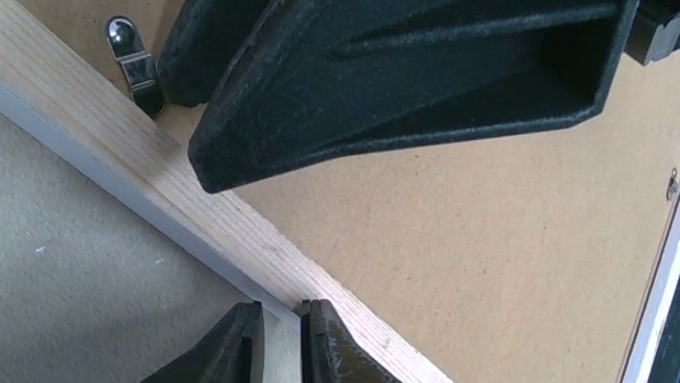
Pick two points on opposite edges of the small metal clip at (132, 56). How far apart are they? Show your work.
True size: about 2.3 cm
Edges: (115, 17), (158, 112)
Size in the image = sqrt((158 - 115)^2 + (112 - 17)^2) = 104 px
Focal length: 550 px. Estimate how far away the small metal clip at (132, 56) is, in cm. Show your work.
Depth = focal length * true size / size in the image = 550 * 2.3 / 104 = 12.2 cm
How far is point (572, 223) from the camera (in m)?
0.269
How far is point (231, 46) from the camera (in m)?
0.122
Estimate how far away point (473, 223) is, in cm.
21.7
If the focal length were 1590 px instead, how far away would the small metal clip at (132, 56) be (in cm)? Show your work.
Depth = focal length * true size / size in the image = 1590 * 2.3 / 104 = 35.2 cm
